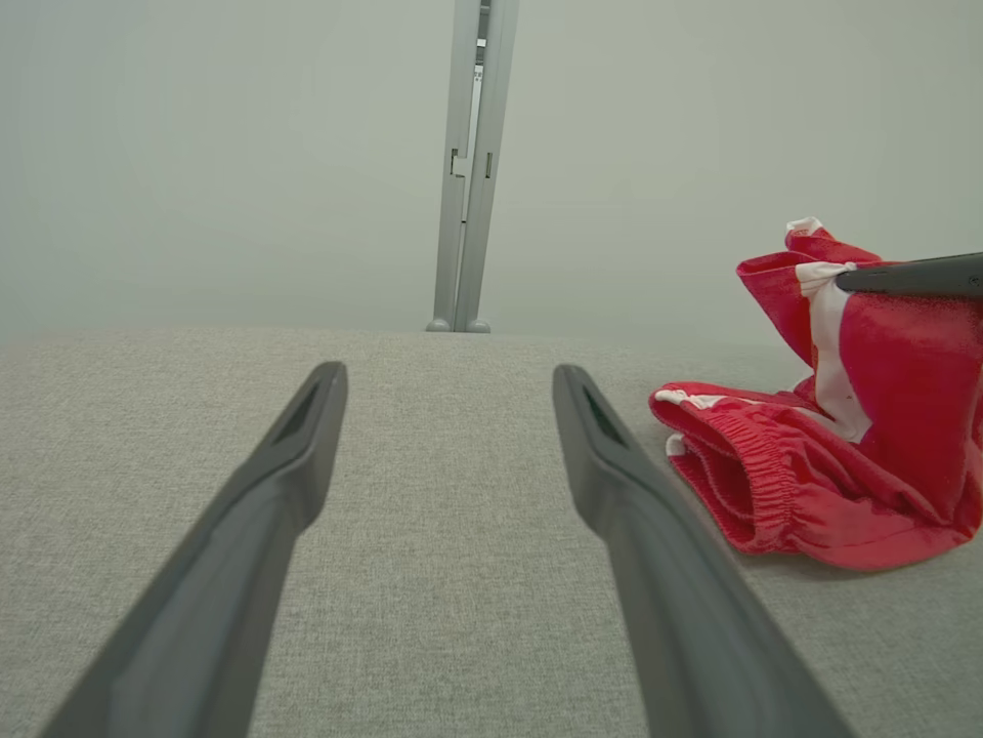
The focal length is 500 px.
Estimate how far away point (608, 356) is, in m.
0.460
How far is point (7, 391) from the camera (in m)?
0.361
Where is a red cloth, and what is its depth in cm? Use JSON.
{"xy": [827, 467], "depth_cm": 25.4}
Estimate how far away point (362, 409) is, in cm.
35.2
